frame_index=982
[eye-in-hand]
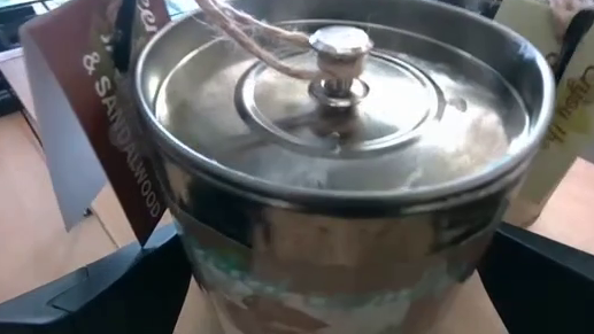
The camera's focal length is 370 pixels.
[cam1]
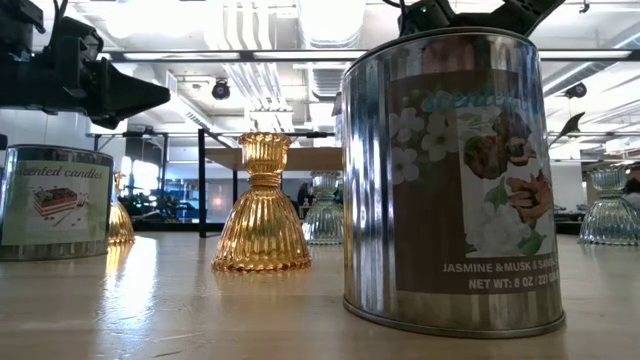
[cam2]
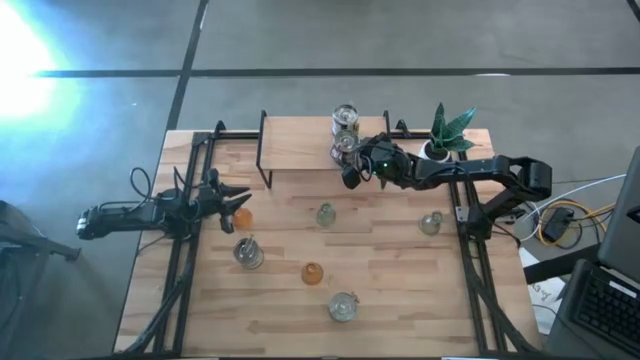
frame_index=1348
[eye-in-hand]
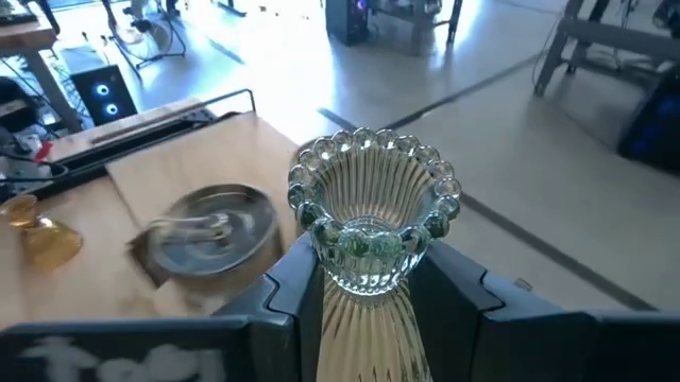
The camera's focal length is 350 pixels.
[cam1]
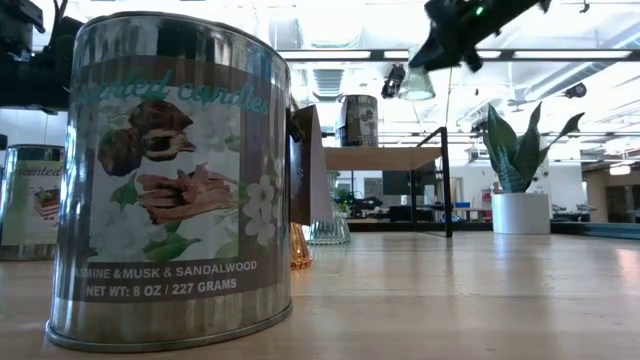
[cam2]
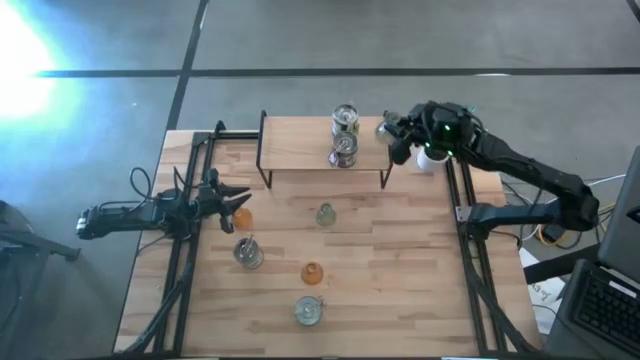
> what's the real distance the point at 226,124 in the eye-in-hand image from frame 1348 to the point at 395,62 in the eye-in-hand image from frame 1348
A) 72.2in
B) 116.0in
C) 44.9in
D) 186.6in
B
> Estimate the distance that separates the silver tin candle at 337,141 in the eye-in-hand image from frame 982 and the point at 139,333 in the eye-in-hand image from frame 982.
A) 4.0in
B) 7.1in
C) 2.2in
C
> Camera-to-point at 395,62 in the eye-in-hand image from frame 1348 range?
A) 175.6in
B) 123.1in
B
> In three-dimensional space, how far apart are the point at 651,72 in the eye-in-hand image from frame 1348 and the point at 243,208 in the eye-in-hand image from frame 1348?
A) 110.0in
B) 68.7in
A
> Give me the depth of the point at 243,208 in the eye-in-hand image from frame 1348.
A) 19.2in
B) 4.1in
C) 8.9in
C
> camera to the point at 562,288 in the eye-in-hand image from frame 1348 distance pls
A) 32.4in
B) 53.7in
B
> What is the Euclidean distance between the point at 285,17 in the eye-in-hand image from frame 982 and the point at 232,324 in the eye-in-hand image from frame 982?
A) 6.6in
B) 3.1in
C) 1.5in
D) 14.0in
B
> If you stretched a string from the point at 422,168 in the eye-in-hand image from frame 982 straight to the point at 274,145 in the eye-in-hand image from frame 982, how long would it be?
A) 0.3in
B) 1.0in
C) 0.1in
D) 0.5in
B
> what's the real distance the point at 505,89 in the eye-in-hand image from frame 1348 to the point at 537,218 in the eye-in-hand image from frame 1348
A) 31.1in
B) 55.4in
B
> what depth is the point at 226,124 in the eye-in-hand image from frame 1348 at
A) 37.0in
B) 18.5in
B
